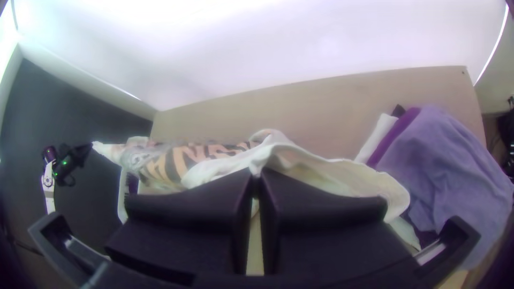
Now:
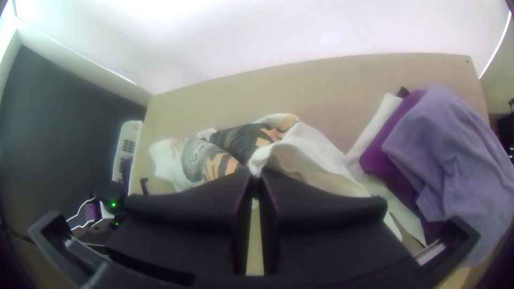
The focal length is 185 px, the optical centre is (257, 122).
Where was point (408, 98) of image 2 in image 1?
[403, 117]
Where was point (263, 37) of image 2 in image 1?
[264, 57]
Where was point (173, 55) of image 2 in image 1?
[177, 73]
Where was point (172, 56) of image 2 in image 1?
[175, 75]
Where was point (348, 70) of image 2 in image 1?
[346, 89]
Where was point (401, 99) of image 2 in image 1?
[396, 118]
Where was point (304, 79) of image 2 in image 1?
[305, 99]
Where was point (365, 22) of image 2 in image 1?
[363, 39]
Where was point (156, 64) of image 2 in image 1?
[160, 82]
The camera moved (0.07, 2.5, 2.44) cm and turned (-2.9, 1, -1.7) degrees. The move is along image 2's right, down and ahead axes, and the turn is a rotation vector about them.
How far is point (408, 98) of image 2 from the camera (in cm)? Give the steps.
Same point in image 1: (403, 117)
Lens distortion: too large to triangulate
Depth by eye ≈ 21.1 cm
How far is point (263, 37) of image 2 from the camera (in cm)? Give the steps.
Same point in image 1: (264, 57)
Lens distortion: too large to triangulate
Depth by eye ≈ 50.5 cm
